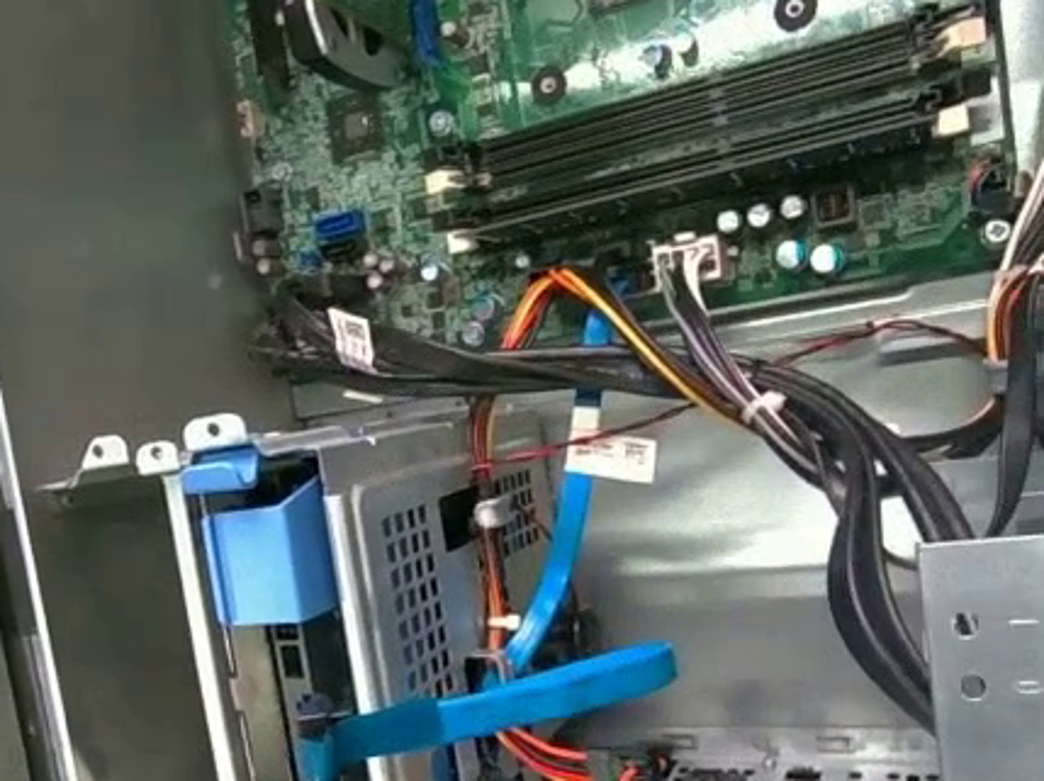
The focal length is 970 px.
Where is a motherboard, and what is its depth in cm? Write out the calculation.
Position in the image: (495, 93)
Edge pixels: (239, 124), (1006, 124)
Size in pixels = 1006 - 239 = 767 px
True size ≈ 24.9 cm
Depth = focal length * true size / size in pixels = 970 * 24.9 / 767 = 31.5 cm
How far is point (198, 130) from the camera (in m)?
0.341
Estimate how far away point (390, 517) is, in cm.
24.0
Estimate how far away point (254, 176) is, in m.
0.365
